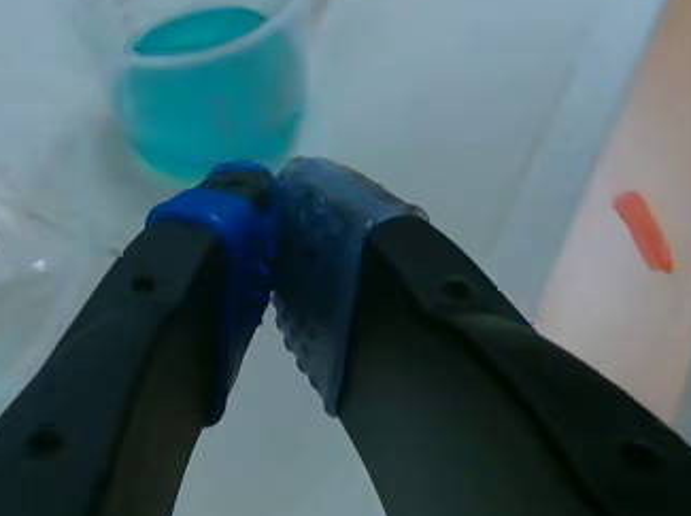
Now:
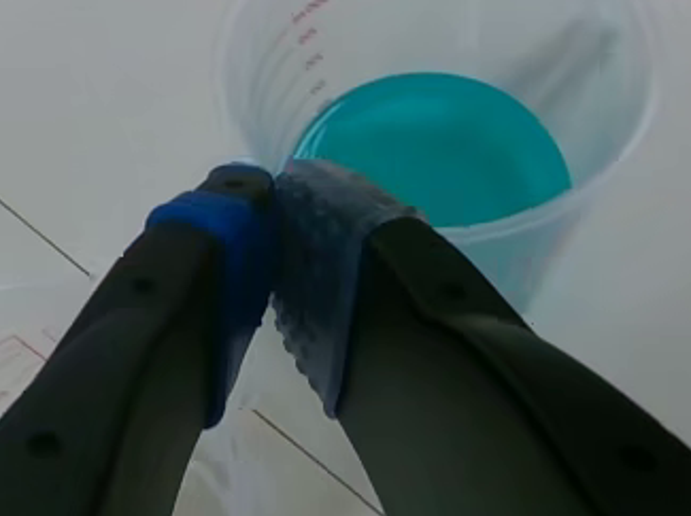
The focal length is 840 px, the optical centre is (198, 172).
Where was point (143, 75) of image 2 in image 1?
[2, 46]
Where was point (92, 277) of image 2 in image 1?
out of view
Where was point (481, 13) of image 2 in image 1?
out of view
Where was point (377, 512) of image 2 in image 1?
hidden
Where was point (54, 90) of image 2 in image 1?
out of view
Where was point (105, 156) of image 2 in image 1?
out of view
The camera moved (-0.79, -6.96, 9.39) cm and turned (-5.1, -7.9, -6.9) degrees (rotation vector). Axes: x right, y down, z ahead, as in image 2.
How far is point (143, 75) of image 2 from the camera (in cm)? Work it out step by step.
In image 1: (2, 46)
Lens distortion: small
Corrected for the turn = (2, 46) rotated by (5.1, 7.9, 6.9) degrees = (139, -44)
Parallax in y = -44 - 75 = -119 px
Pixels from centre = -44 - 172 = -216 px
Depth = (focal length * move down - pixels from centre * move ahead) / parallax = (840 * (-6.96) - (-216) * 9.39) / (-119) = (-5846.4 - (-2028.24)) / (-119) = -3818.16 / (-119) = 32.1 cm
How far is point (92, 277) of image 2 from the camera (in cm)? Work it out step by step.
In image 1: out of view, so can't triangulate
Estimated depth ~ 27.9 cm
